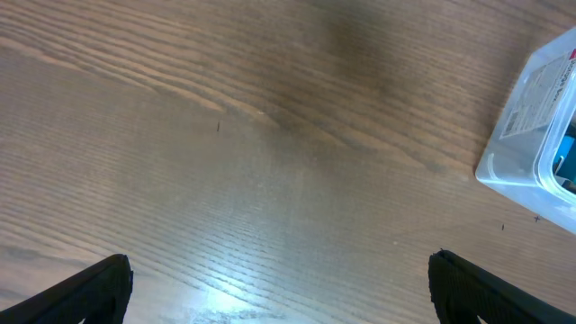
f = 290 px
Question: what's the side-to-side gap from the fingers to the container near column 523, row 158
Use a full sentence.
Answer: The side-to-side move that centers the gripper on the container near column 523, row 158 is 19.8 cm to the right.

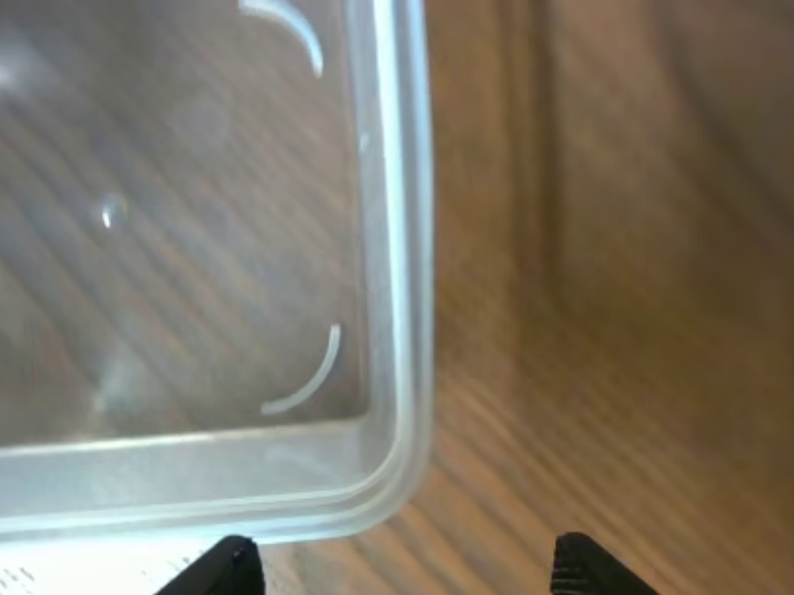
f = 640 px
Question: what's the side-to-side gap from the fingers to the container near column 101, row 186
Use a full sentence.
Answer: The side-to-side move that centers the gripper on the container near column 101, row 186 is 10.3 cm to the left.

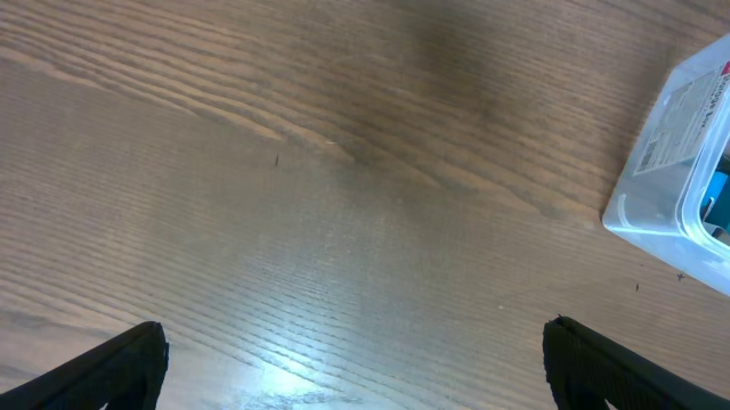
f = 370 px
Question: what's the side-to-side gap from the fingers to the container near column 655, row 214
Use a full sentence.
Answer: The side-to-side move that centers the gripper on the container near column 655, row 214 is 19.4 cm to the right.

